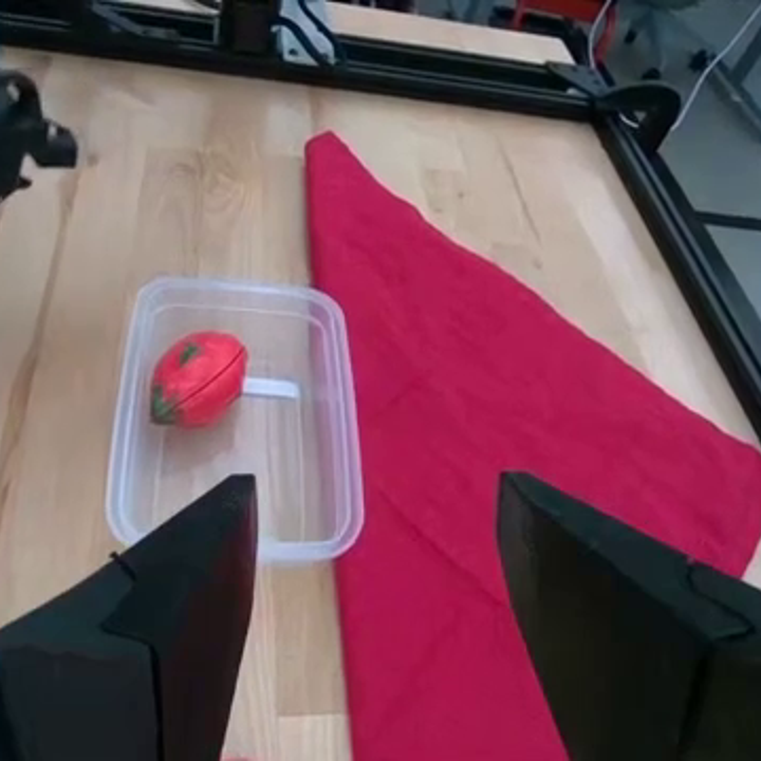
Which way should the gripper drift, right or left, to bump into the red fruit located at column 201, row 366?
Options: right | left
left

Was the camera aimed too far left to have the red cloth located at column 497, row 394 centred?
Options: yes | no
yes

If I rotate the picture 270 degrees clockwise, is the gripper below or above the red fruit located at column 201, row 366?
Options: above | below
above

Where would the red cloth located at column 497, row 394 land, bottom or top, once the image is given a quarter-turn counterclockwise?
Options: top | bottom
top

